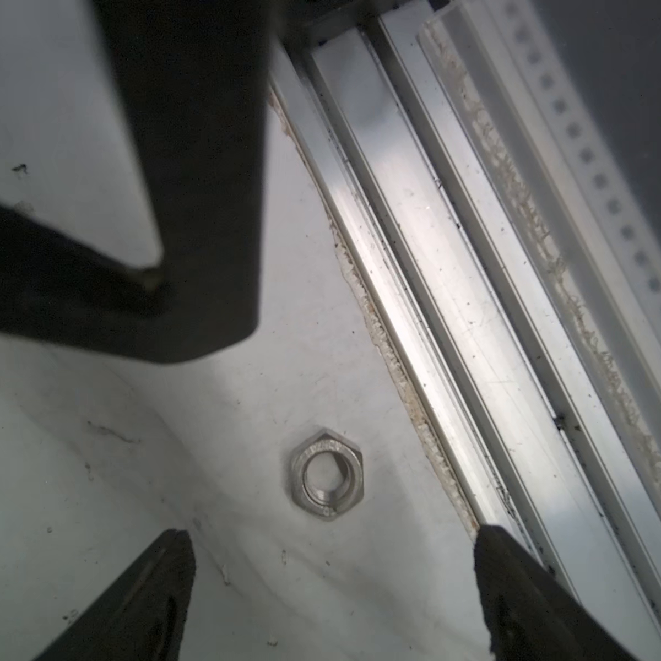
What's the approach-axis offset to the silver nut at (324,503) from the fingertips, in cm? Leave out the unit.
2.8
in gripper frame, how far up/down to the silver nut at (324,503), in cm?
2.1 down
